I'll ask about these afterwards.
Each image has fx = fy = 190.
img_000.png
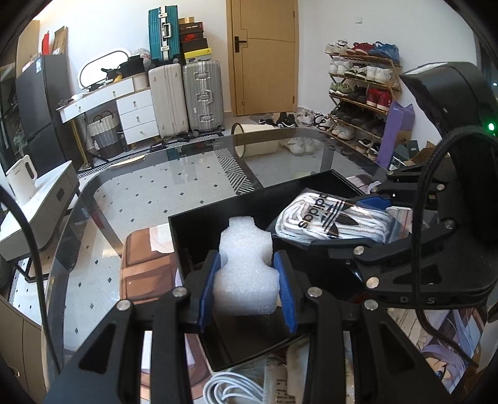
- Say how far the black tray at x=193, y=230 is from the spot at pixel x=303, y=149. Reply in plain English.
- Estimated: 0.379 m.
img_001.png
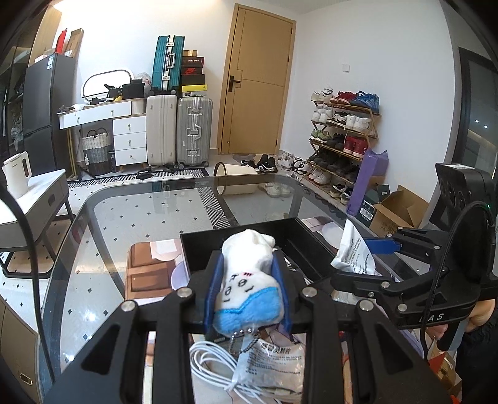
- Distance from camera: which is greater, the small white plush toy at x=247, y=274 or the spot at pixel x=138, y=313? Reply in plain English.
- The small white plush toy at x=247, y=274 is more distant.
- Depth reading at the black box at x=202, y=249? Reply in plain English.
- It's about 0.241 m away.
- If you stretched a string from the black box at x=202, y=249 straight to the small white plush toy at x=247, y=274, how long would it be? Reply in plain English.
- approx 0.159 m
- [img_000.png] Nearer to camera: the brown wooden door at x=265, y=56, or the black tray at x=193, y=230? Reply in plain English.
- The black tray is closer to the camera.
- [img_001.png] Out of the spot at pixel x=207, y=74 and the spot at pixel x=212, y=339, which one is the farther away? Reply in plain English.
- The farther one is the spot at pixel x=207, y=74.
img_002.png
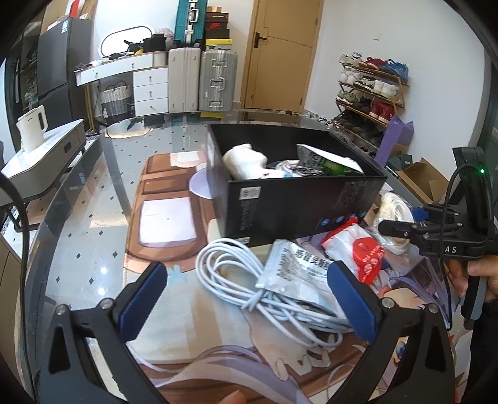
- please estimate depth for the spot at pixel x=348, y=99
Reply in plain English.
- I'd say 1.390 m.
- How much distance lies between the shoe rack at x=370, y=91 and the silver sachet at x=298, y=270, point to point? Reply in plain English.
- Around 1.692 m.
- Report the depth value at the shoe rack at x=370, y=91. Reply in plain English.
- It's 1.105 m away.
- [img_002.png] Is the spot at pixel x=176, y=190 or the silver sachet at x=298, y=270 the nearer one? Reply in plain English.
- Should be the silver sachet at x=298, y=270.
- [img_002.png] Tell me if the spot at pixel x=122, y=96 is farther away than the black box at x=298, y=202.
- Yes.
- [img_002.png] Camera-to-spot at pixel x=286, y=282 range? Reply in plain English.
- Estimated at 0.113 m.
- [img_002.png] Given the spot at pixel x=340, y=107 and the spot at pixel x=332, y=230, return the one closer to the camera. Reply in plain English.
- Closer: the spot at pixel x=332, y=230
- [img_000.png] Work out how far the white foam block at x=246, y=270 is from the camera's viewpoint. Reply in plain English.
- It's 0.106 m away.
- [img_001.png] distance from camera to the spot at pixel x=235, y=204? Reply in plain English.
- The camera is 0.483 m from the spot at pixel x=235, y=204.
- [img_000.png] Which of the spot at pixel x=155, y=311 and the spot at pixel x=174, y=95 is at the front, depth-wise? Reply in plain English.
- The spot at pixel x=155, y=311 is in front.
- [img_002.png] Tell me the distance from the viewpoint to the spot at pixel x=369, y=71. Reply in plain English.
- The spot at pixel x=369, y=71 sits about 1.053 m away.
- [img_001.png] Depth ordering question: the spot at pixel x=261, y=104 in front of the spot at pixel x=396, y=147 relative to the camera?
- No.
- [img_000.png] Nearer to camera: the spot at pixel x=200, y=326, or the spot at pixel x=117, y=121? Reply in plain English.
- Going with the spot at pixel x=200, y=326.
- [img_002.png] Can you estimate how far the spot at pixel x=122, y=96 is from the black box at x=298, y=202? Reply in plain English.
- It's about 2.025 m.
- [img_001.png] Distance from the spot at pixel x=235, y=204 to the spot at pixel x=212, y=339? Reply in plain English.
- It's about 0.354 m.
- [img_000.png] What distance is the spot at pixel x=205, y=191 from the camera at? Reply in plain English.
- Maybe 0.311 m.
